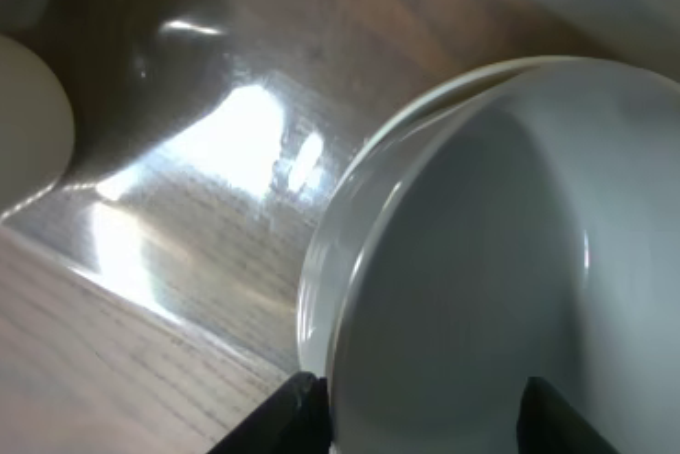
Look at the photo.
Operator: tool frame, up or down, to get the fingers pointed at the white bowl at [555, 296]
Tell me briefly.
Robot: Go down.
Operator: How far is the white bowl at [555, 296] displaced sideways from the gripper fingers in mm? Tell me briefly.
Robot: It comes to 42mm to the right.
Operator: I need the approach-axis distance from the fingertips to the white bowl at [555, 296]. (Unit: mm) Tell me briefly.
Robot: About 81mm.
